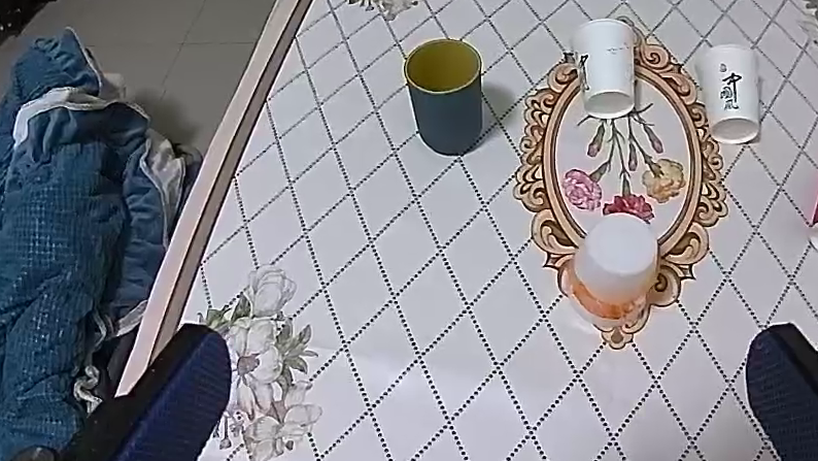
If rows were numbered upward starting from the bottom edge, which of the dark teal cup at (444, 97) or the orange-and-white cup at (614, 272) would be in a higher-numbered row?
[1] the dark teal cup
[2] the orange-and-white cup
[1]
If the plain white paper cup at (606, 67) were pushed straight toward the dark teal cup at (444, 97), which way would it move from the camera's view, left or right?
[1] left
[2] right
[1]
To move the orange-and-white cup at (614, 272) off the picture by the shortest route, should it be slid left or right?
[1] left
[2] right
[2]
If the photo is rotated 90 degrees clockwise, which ends up farther left: the dark teal cup at (444, 97) or the orange-and-white cup at (614, 272)?
[1] the orange-and-white cup
[2] the dark teal cup
[1]
Loading items starting from the right side of the image, is the plain white paper cup at (606, 67) loaded after or before the dark teal cup at (444, 97)?
[1] after
[2] before
[2]
Of the two upright gridlines in a rule-of-thirds overlay, which one, left or right, is closer to the orange-and-white cup at (614, 272)?
[1] left
[2] right
[2]
